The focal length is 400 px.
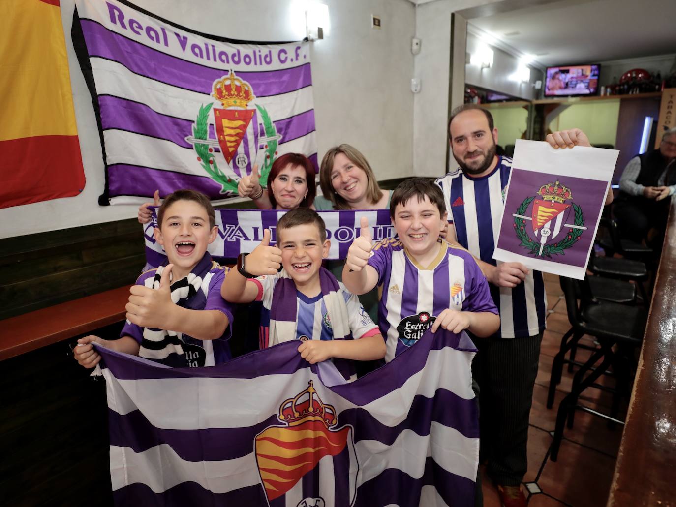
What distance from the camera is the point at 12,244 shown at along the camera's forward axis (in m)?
1.90

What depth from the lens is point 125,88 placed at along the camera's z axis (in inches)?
87.4

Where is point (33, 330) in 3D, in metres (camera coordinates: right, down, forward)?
(-1.35, 0.34, 1.77)

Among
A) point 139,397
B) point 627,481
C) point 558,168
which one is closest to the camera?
point 627,481

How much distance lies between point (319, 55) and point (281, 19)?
47cm

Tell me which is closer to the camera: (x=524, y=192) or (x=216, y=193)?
(x=524, y=192)

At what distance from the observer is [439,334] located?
1.40 metres

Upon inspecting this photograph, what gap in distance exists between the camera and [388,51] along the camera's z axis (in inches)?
171

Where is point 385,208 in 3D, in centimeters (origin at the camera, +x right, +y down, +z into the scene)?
(26, -25, 218)

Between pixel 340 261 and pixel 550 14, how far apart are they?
6018mm

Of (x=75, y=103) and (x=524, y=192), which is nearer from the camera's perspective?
(x=524, y=192)

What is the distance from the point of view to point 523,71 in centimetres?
925

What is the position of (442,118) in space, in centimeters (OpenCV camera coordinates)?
(123, -159, 468)

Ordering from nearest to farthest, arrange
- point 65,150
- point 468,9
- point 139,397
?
point 139,397, point 65,150, point 468,9

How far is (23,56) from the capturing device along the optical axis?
5.94 feet

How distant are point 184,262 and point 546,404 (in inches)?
102

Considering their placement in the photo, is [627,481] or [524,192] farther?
[524,192]

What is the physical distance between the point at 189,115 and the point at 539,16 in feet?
19.2

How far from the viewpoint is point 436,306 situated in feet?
5.06

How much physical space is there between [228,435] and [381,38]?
13.6 feet

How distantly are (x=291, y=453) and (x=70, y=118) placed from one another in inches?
76.2

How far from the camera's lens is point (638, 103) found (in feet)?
31.5

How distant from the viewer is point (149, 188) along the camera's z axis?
7.95ft
